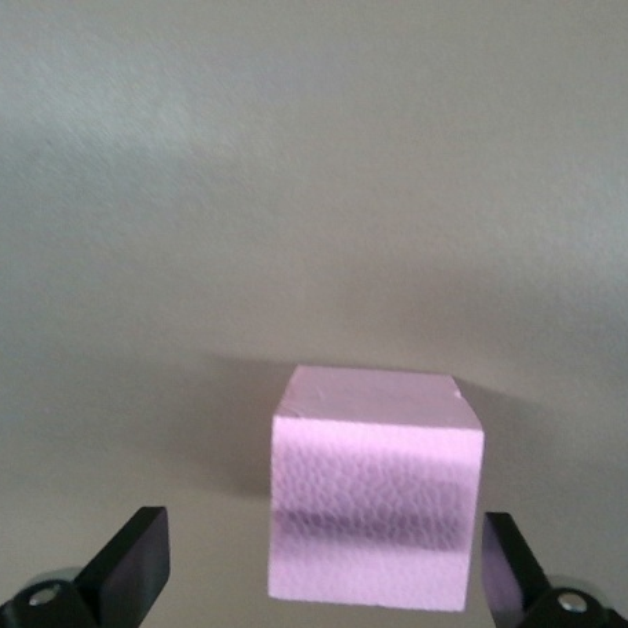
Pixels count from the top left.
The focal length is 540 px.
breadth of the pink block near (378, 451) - 0.06 meters
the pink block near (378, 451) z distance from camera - 0.15 meters
